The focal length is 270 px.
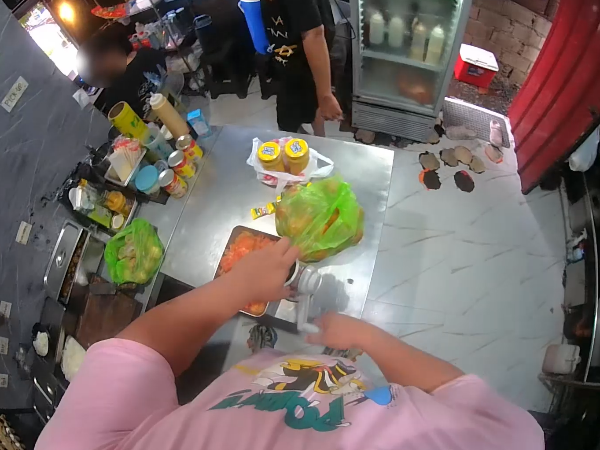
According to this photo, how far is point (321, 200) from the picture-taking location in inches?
30.67

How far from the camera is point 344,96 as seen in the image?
1.613 metres

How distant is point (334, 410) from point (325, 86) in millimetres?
979

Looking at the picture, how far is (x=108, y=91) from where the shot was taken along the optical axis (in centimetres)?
123.9

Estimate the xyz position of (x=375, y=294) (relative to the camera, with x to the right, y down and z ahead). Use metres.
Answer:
(0.434, 0.394, 1.463)

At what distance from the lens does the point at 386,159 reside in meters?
0.883

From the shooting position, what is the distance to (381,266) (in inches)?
59.85

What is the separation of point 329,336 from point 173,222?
0.691 meters

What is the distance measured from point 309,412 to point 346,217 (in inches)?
20.89

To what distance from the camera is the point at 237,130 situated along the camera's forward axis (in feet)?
3.417

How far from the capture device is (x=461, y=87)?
199.4 cm

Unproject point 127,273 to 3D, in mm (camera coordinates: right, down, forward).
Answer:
(-604, 181, 801)

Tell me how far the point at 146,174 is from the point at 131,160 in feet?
0.273

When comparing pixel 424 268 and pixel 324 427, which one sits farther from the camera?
pixel 424 268

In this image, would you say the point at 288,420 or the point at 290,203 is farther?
the point at 290,203

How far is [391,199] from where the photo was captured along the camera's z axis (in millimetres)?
1669

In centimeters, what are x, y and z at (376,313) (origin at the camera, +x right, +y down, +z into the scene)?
(43.3, 49.7, 142.5)

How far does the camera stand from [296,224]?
2.477 ft

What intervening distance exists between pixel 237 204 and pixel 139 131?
47.4cm

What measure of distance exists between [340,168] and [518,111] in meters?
1.787

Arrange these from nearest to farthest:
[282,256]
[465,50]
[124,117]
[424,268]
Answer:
[282,256]
[124,117]
[424,268]
[465,50]

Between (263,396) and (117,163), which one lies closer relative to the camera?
(263,396)

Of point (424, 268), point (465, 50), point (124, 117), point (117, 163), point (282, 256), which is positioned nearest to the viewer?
point (282, 256)
